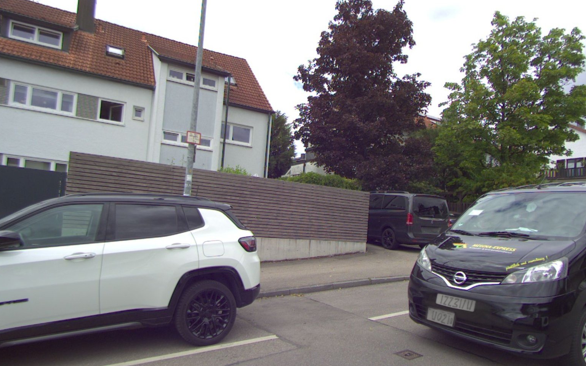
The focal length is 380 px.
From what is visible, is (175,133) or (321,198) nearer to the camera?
(321,198)

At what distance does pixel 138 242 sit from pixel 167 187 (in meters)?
5.06

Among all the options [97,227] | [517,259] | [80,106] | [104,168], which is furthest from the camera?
[80,106]

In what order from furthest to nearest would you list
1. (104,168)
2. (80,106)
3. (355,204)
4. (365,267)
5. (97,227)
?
(80,106) → (355,204) → (365,267) → (104,168) → (97,227)

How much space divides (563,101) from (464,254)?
14658mm

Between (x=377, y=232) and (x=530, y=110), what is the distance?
9.07 m

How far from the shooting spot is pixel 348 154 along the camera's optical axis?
1906cm

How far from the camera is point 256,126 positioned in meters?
18.9

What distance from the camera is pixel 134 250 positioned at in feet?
12.3

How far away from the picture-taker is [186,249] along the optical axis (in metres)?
4.01

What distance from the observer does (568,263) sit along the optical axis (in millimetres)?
3982

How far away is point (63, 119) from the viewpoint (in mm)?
14909

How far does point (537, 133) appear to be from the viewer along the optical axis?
1602cm

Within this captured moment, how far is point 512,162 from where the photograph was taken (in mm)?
16669

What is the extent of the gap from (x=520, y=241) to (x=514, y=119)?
15.3 metres

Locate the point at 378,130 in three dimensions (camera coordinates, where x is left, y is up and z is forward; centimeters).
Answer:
(-387, 228, 1721)

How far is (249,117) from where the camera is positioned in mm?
18740

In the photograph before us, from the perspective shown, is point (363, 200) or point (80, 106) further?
point (80, 106)

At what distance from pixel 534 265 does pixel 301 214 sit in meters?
7.06

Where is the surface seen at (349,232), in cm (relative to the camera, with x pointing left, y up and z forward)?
(-176, -149, 1166)

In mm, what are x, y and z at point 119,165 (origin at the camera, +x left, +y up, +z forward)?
(3839, 372, 8180)

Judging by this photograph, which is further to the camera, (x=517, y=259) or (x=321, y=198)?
(x=321, y=198)

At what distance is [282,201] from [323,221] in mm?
1509
